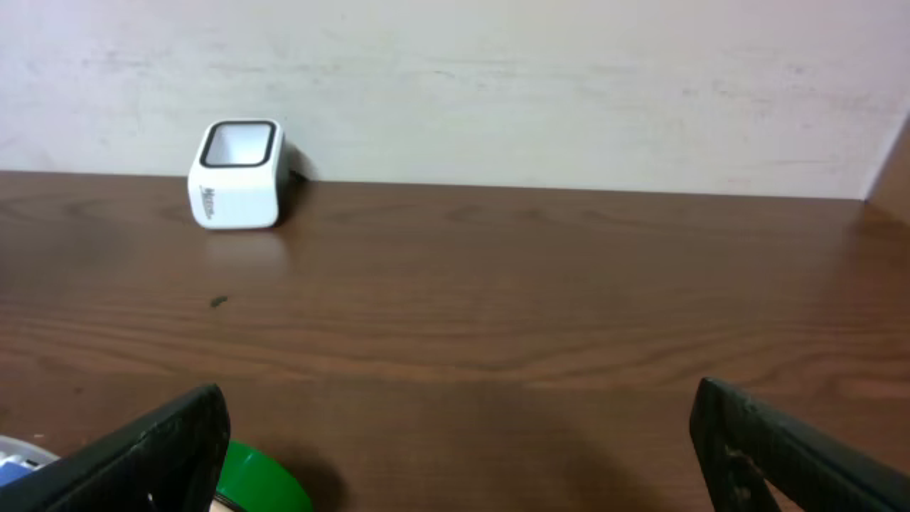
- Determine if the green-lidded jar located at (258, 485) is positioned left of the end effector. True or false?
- True
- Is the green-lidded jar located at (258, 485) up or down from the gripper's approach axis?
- Down
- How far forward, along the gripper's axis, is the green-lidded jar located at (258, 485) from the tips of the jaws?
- 6.1 centimeters
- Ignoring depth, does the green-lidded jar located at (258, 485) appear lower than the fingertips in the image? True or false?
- True
